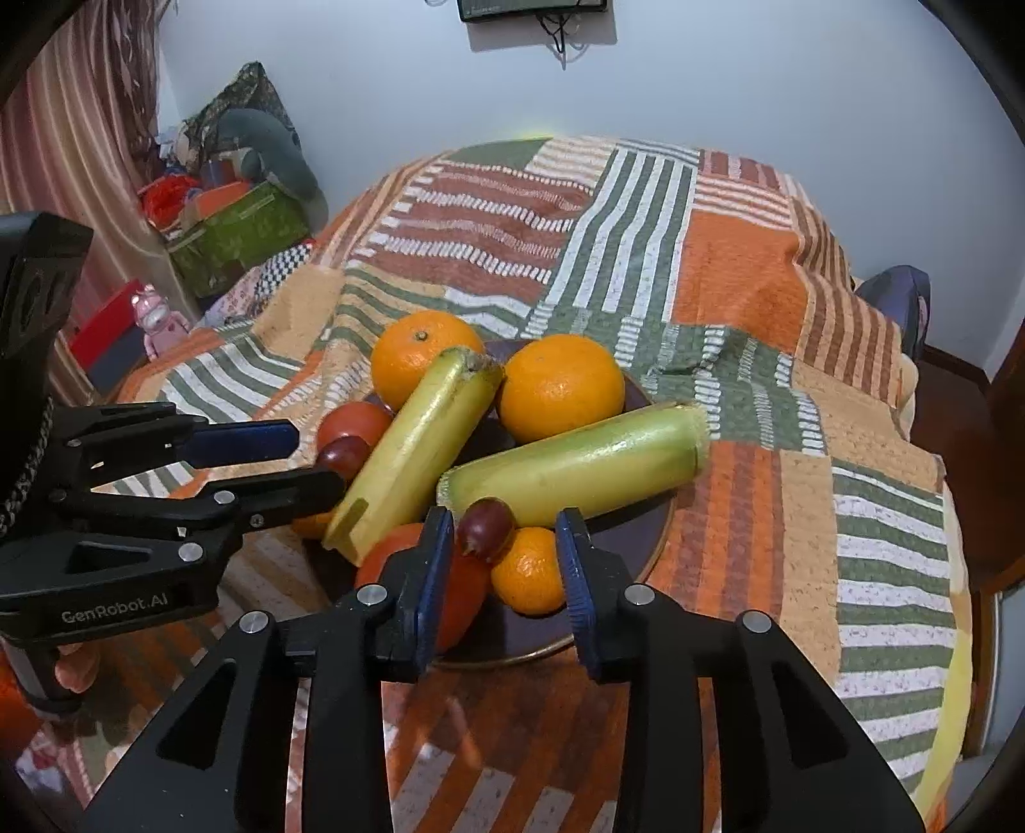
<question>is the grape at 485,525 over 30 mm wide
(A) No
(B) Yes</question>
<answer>A</answer>
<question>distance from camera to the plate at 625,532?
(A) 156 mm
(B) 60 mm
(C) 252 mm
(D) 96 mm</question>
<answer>A</answer>
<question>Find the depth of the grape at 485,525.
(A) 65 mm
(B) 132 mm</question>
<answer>B</answer>
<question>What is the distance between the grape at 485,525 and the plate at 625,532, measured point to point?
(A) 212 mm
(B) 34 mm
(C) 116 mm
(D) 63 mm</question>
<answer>D</answer>
